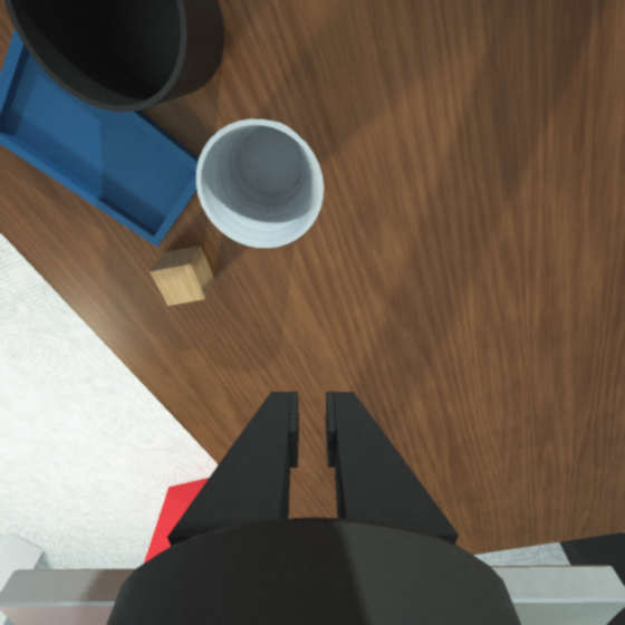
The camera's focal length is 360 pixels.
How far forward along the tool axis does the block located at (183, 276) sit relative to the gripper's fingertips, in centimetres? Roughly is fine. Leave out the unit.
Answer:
22
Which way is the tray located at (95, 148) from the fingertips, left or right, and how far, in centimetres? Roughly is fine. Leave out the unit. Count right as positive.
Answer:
-18
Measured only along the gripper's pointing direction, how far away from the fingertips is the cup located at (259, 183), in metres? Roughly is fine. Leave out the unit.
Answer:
0.25
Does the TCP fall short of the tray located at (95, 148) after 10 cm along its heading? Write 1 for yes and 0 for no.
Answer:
1
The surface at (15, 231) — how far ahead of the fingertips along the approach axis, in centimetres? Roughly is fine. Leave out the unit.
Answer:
25
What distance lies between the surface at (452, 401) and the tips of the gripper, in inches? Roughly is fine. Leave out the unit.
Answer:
17
